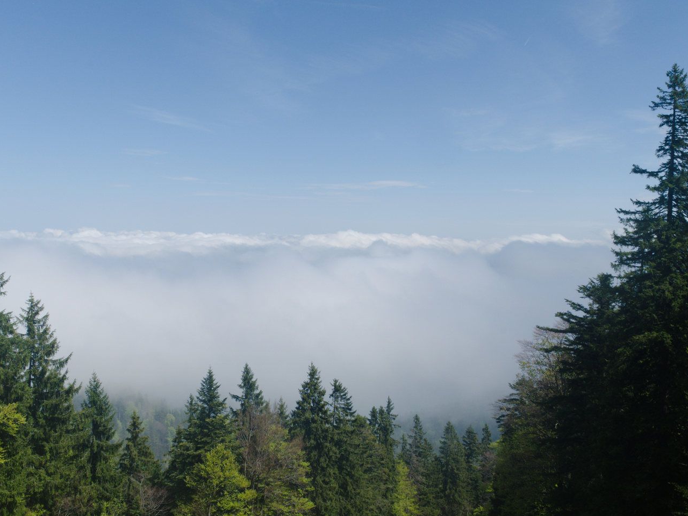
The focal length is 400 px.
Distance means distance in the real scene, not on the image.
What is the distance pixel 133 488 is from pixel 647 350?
37.9 metres

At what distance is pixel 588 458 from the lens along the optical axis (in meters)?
21.2

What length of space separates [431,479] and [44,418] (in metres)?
50.0

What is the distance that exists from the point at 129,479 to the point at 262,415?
15.7 metres

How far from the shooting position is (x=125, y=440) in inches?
1376

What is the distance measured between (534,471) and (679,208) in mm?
18269

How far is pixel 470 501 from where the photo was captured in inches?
2315

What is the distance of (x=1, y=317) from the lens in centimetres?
2548

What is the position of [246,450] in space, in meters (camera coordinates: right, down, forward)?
(-6.84, 13.24, 27.67)

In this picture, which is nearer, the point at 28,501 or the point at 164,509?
the point at 28,501

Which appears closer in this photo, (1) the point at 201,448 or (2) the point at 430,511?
(1) the point at 201,448

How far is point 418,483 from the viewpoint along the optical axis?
62708 millimetres

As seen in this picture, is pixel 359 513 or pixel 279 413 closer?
pixel 359 513

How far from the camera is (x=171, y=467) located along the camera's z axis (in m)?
35.6

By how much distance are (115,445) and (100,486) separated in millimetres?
2820

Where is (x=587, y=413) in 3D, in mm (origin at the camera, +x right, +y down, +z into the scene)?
(12701, 8113, 21982)

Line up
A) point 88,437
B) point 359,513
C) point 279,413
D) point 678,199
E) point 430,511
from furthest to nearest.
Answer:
point 430,511, point 279,413, point 359,513, point 88,437, point 678,199

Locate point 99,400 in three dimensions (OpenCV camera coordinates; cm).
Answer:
(-2242, 1294, 3570)

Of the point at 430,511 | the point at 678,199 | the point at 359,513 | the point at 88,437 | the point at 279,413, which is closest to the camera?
the point at 678,199

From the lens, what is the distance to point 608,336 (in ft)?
70.2

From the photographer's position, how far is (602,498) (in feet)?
60.3

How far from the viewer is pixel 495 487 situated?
115 feet

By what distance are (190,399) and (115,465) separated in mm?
9609
